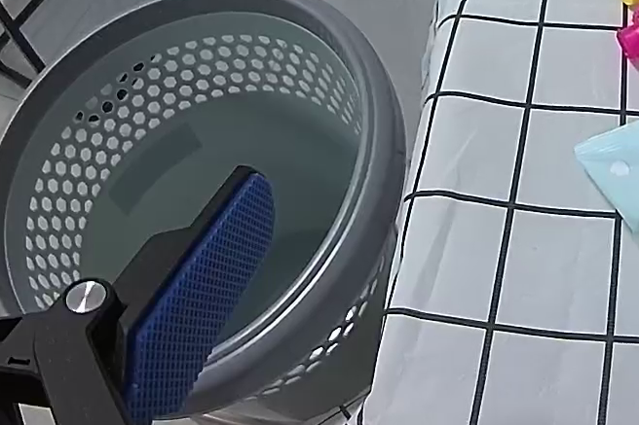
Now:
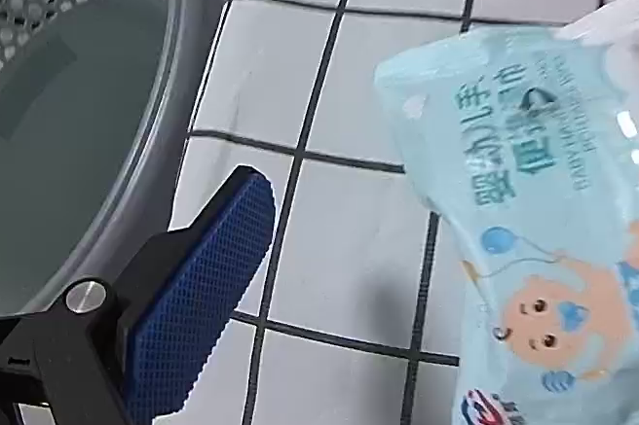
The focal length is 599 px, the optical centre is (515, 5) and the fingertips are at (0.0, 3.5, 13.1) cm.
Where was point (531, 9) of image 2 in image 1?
out of view
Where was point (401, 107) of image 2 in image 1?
[609, 170]
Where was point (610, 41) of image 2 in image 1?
out of view
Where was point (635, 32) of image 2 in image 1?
out of view
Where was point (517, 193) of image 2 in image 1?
out of view
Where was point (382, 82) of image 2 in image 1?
[582, 156]
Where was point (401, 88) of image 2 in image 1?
[599, 158]
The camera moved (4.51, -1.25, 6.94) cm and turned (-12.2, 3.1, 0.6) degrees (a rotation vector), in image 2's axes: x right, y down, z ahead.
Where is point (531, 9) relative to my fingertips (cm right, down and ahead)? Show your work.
In image 1: out of view, so can't triangulate
Depth by eye: about 17.5 cm
Right of the camera = (x - centre x) * depth / focal length = (531 - 515) * 17.5 / 599 = 0.5 cm
Down from the camera = (y - centre y) * depth / focal length = (9 - 5) * 17.5 / 599 = 0.1 cm
Offset = (right, down, depth) - fingertips = (0.5, 0.1, 17.5) - (0.0, 3.5, 13.1) = (0.5, -3.4, 4.4) cm
Would closing now pinch that exact spot? no
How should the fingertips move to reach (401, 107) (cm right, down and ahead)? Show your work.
In image 1: (609, 170)
Lens distortion: small
Corrected for the turn = (609, 170) rotated by (12.2, -3.1, -0.6) degrees = (574, 37)
Disparity in x = 574 - 401 = 173 px
Pixels from centre = 574 - 515 = 59 px
Depth = (focal length * move right - pixels from centre * move ahead) / disparity = (599 * 4.51 - 59 * 6.94) / 173 = (2701.49 - 409.46) / 173 = 2292.03 / 173 = 13.2 cm
Right of the camera = (x - centre x) * depth / focal length = (401 - 515) * 13.2 / 599 = -2.5 cm
Down from the camera = (y - centre y) * depth / focal length = (107 - 5) * 13.2 / 599 = 2.2 cm
Offset = (right, down, depth) - fingertips = (-2.5, 2.2, 13.2) - (0.0, 3.5, 13.1) = (-2.5, -1.3, 0.1) cm
Would closing now pinch that exact spot? maybe
